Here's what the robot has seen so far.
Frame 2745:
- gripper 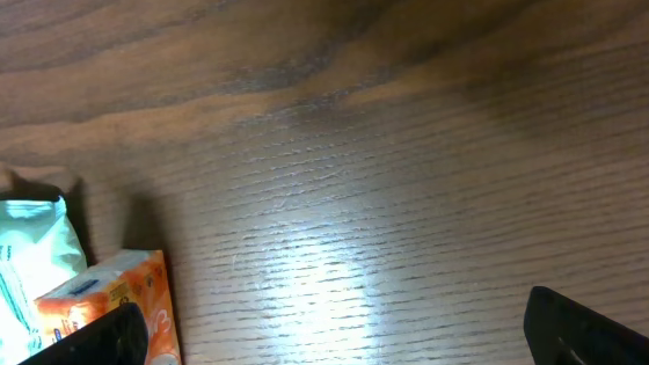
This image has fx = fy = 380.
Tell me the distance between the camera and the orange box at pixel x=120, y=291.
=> Roughly 15.1 cm from the viewpoint.
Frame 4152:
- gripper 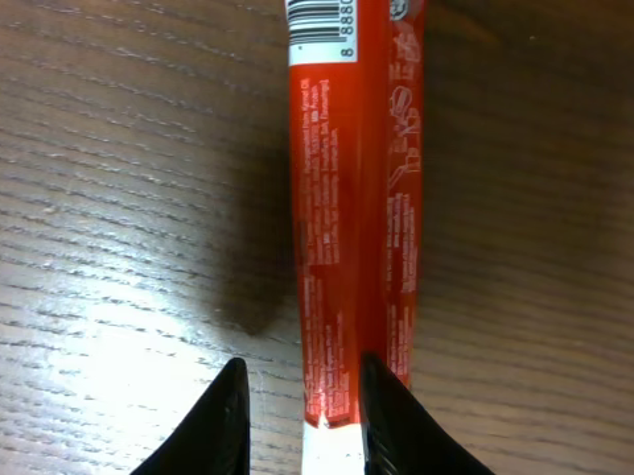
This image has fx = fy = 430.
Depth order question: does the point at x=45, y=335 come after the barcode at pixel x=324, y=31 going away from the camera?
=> yes
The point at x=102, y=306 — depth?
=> It's 10.2 cm away.
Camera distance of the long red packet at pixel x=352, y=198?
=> The depth is 8.7 cm.
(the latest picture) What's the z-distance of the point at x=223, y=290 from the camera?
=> About 10.6 cm from the camera.
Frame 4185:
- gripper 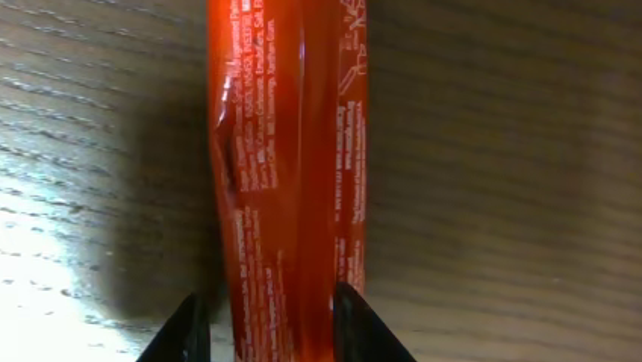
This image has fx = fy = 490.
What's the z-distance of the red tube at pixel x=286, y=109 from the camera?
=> Close to 8.2 cm.
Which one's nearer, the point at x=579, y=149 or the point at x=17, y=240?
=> The point at x=17, y=240.
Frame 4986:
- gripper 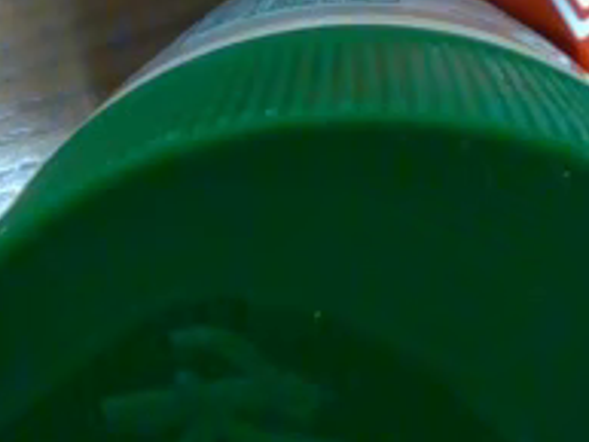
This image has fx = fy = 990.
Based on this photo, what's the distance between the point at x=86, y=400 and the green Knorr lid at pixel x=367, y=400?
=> ~1.8 cm
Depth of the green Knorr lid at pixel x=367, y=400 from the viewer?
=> About 6.5 cm from the camera.
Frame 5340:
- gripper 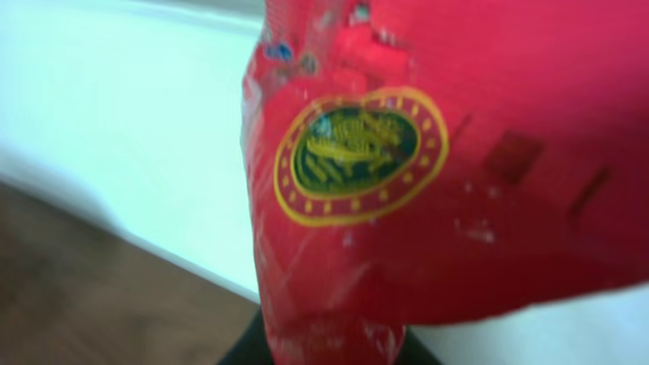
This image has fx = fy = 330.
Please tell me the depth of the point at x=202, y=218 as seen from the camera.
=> It's 43.9 cm away.
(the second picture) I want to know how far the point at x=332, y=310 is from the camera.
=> That's 9.1 cm.
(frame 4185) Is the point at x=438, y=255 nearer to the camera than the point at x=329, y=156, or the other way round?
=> The point at x=329, y=156 is in front.
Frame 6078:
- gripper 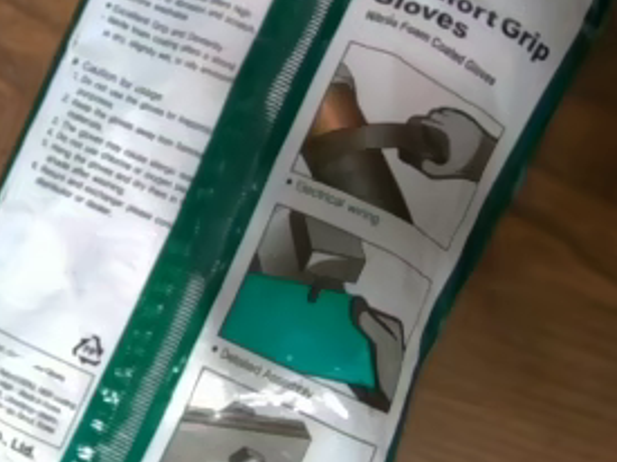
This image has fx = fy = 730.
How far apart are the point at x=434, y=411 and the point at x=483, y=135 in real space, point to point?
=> 7.6 cm
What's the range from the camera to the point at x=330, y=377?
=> Roughly 18.8 cm from the viewpoint.
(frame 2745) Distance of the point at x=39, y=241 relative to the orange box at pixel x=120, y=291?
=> Best guess: 5.5 cm.
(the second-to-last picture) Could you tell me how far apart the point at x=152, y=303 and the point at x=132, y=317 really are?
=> They're about 2.9 cm apart.
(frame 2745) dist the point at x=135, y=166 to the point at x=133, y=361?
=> I'd say 10.9 cm.
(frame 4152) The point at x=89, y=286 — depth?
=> I'd say 10.1 cm.
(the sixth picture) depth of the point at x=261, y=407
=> Somewhere near 18.5 cm.
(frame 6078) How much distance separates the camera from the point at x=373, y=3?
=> It's roughly 20.4 cm from the lens.
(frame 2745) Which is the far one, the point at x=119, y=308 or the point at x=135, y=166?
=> The point at x=135, y=166 is more distant.
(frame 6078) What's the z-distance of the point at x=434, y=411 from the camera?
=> Maybe 20.6 cm.
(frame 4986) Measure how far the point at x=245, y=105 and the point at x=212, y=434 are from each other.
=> Estimated: 2.1 cm.
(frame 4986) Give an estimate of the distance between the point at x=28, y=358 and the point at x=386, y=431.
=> I get 2.3 cm.
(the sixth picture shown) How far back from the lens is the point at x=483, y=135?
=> Around 20.6 cm.
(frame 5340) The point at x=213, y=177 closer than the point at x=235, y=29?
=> no
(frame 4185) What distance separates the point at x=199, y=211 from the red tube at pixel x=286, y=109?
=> That's roughly 2.9 cm.
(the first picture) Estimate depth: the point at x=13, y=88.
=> That's 17.7 cm.
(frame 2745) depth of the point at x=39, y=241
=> It's roughly 17.1 cm from the lens.
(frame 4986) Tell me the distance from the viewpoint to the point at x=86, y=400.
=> I'd say 6.5 cm.
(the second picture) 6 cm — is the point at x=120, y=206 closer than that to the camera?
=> no
